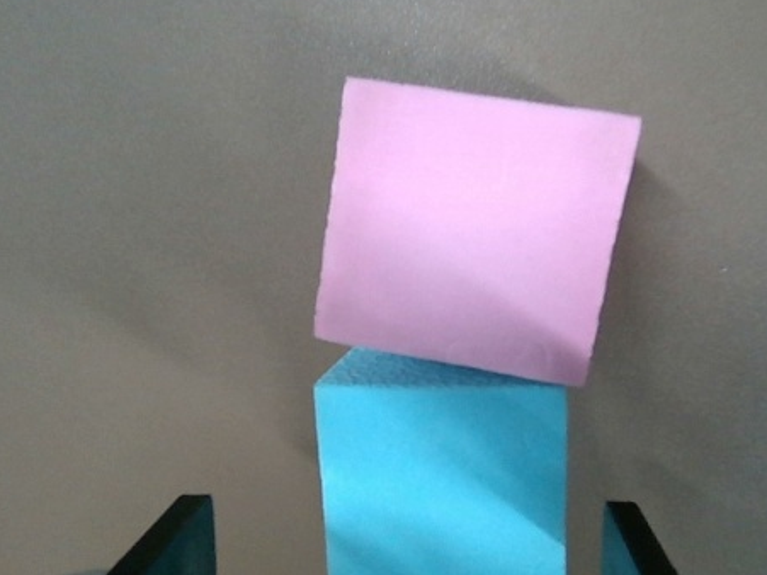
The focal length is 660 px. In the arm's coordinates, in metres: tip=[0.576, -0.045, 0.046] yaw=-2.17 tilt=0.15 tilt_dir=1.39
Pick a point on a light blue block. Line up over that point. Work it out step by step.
Light blue block: pixel (441, 497)
Where the gripper would land: (409, 533)
Error right in the picture: about 0.009 m
Error up in the picture: about 0.013 m
Picture right, in the arm's axes = (cos(yaw), sin(yaw)) = (cos(-2.17), sin(-2.17)) = (-0.564, -0.826)
Picture up, in the arm's axes = (-sin(yaw), cos(yaw)) = (0.826, -0.564)
Move = error right * picture right + error up * picture up = 0.009 * (-0.564, -0.826) + 0.013 * (0.826, -0.564) = (0.006, -0.015) m
New position = tip + move = (0.576, -0.045) + (0.006, -0.015) = (0.582, -0.060) m
Distance to move = sqrt(0.006^2 + (-0.015)^2) = 0.016 m
Lined up before moving (within 0.02 m)? 0.016 < 0.02, so yes
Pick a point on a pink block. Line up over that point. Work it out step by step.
Pink block: pixel (477, 252)
Where the gripper would land: (409, 533)
Error right in the picture: about 0.019 m
Error up in the picture: about 0.072 m
Picture right, in the arm's axes = (cos(yaw), sin(yaw)) = (cos(-2.17), sin(-2.17)) = (-0.564, -0.826)
Picture up, in the arm's axes = (-sin(yaw), cos(yaw)) = (0.826, -0.564)
Move = error right * picture right + error up * picture up = 0.019 * (-0.564, -0.826) + 0.072 * (0.826, -0.564) = (0.049, -0.056) m
New position = tip + move = (0.576, -0.045) + (0.049, -0.056) = (0.625, -0.101) m
Distance to move = sqrt(0.049^2 + (-0.056)^2) = 0.074 m
Lined up before moving (within 0.02 m)? 0.074 >= 0.02, so no
